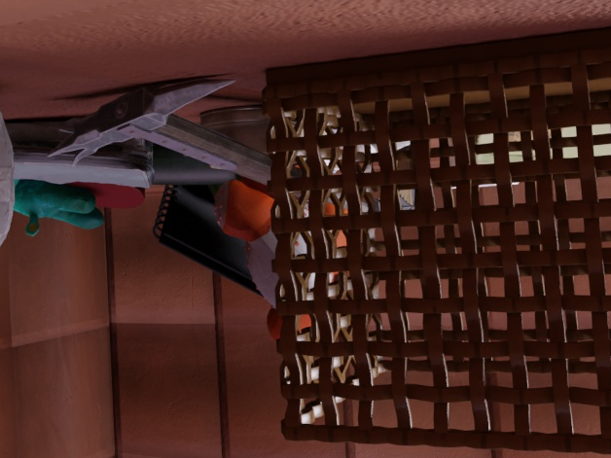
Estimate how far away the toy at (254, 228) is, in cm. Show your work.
Edges: (228, 181), (278, 338)
Actual span across the view ≈ 15.1 cm
Apparent span = √((278 - 228)² + (338 - 181)²) = 165 px
Focal length ≈ 890 px
Distance = focal length × actual span / apparent span = 890 × 15.1 / 165 = 81.4 cm
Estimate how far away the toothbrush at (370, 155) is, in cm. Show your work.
Edges: (333, 160), (410, 155)
Actual span across the view ≈ 7.9 cm
Apparent span = √((410 - 333)² + (160 - 155)²) = 77 px
Distance = focal length × actual span / apparent span = 890 × 7.9 / 77 = 91.3 cm
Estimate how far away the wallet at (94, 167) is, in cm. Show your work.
Edges: (13, 149), (152, 155)
Actual span across the view ≈ 11.7 cm
Apparent span = √((152 - 13)² + (155 - 149)²) = 139 px
Distance = focal length × actual span / apparent span = 890 × 11.7 / 139 = 74.9 cm
